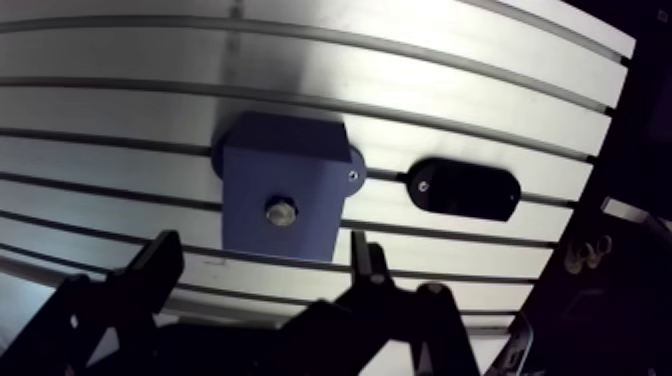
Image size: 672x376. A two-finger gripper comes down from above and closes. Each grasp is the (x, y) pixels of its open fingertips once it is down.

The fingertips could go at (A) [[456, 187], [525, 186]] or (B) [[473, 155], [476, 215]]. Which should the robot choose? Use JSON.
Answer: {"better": "B", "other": "finger_hits_object"}

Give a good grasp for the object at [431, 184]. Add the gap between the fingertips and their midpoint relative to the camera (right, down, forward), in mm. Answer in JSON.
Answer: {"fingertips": [[464, 219], [471, 150]], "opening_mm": 65, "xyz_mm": [111, -10, 298]}

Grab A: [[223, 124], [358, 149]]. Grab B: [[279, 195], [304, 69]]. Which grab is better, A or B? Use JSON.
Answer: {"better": "A", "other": "finger_hits_object"}

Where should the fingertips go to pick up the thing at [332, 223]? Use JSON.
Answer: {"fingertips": [[218, 180], [351, 197]]}

